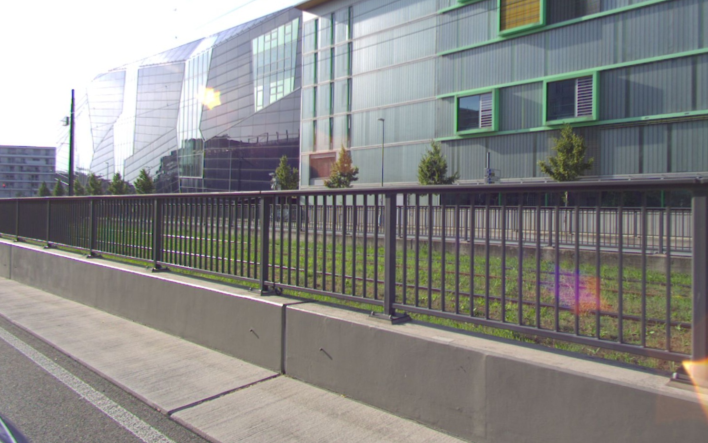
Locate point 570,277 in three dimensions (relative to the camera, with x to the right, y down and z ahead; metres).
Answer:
(4.11, 1.04, 8.79)

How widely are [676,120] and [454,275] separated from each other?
2679cm

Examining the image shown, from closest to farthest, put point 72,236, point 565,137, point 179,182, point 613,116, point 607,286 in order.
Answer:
point 607,286
point 72,236
point 565,137
point 613,116
point 179,182

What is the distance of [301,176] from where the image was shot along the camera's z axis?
5328cm

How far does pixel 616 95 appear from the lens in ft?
99.1

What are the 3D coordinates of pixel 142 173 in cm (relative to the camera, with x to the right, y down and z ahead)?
(-3066, -688, 7104)

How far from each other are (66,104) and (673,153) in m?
42.1

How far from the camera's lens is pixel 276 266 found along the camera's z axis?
11.0 metres

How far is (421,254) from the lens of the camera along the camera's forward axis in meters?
13.3

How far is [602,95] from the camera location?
30.8 metres

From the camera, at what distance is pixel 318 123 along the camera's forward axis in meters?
51.3

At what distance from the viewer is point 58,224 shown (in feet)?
31.4

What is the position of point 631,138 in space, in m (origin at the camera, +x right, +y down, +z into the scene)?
(18.08, -5.21, 29.59)

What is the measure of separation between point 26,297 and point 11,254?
2874 mm

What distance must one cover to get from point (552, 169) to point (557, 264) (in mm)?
18638

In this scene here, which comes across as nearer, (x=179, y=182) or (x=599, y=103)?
(x=599, y=103)

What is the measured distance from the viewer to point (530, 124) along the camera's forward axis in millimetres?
34414

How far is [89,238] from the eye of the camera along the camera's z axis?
8256 millimetres

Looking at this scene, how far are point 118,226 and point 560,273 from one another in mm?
8110

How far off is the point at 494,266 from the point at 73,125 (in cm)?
3616

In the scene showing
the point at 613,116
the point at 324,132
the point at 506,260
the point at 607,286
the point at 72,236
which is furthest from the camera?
the point at 324,132

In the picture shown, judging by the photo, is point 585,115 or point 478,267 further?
point 585,115

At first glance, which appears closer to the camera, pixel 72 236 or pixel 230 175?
pixel 72 236
